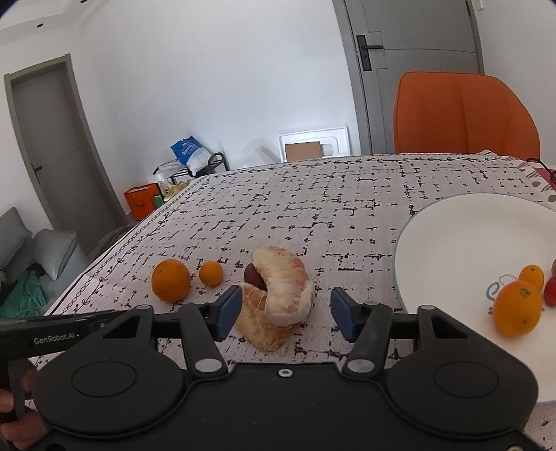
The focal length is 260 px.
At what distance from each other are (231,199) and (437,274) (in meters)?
0.324

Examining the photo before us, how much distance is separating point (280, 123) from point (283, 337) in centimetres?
170.4

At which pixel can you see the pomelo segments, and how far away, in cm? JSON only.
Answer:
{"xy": [285, 288], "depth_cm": 18.4}

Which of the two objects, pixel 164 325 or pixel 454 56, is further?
pixel 454 56

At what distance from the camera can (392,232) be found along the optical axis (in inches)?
9.82

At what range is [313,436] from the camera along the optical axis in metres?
0.036

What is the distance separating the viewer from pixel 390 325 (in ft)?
0.252

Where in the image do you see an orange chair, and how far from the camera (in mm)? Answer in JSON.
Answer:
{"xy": [466, 115], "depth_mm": 552}

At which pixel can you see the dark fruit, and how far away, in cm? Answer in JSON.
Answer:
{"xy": [255, 274], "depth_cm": 21.6}

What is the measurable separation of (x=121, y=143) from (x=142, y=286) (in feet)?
8.348

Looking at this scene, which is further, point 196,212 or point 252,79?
point 252,79

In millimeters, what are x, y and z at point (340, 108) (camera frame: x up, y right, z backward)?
(774, 349, -1506)

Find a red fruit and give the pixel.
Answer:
(551, 291)

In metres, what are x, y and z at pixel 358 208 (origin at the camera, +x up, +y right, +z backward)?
(0.025, 0.086, -0.299)

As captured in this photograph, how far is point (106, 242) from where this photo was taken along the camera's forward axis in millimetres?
2222

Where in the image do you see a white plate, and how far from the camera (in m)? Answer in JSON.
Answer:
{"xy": [452, 236], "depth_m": 0.194}

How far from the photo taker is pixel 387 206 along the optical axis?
285 millimetres

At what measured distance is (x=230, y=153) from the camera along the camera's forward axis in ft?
6.301

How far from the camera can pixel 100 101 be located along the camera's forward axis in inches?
74.23

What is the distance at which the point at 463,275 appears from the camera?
17.2cm

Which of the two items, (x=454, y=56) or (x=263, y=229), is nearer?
(x=263, y=229)

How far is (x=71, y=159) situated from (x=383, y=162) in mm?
2768
